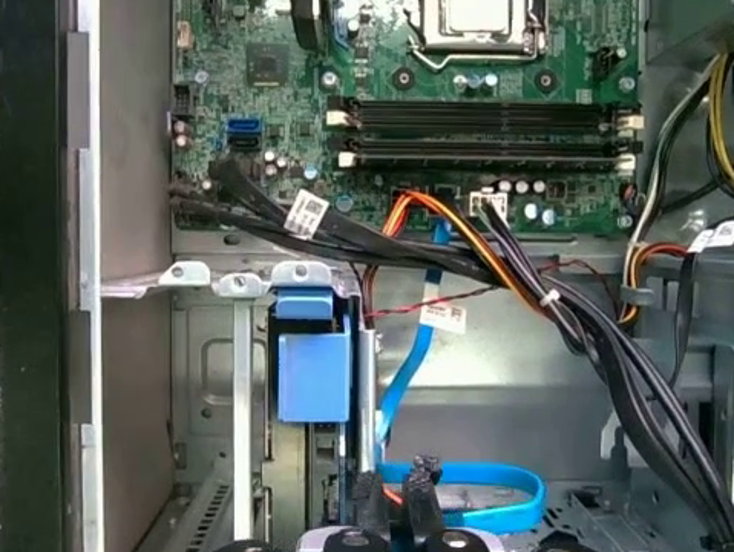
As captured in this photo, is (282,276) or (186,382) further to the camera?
(186,382)

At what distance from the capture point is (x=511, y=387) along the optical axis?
345 mm

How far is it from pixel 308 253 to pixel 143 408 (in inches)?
4.22

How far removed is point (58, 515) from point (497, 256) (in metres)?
0.190

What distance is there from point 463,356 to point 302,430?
0.174 meters

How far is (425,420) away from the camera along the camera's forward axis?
0.344 m

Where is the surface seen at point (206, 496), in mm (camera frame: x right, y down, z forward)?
(-82, 112, 308)

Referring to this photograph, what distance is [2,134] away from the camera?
156 mm

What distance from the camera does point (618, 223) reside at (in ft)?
1.057

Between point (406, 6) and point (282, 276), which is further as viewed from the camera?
point (406, 6)

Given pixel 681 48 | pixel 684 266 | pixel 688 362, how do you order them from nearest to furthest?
pixel 684 266 → pixel 681 48 → pixel 688 362

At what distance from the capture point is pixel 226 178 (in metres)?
0.266

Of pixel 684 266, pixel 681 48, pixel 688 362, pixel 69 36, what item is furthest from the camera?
pixel 688 362

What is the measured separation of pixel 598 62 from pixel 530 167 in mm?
63

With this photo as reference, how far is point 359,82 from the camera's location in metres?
0.313

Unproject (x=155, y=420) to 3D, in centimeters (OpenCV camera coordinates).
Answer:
(-10.4, 7.1, 29.8)

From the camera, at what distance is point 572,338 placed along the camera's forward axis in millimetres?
267

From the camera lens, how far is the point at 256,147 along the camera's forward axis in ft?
1.003

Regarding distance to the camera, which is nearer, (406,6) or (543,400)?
(406,6)

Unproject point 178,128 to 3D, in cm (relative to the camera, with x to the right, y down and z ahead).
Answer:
(-9.5, -7.5, 30.2)

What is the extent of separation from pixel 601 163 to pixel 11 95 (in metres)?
0.257

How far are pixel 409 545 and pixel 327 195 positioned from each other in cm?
21.1

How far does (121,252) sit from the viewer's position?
0.809ft
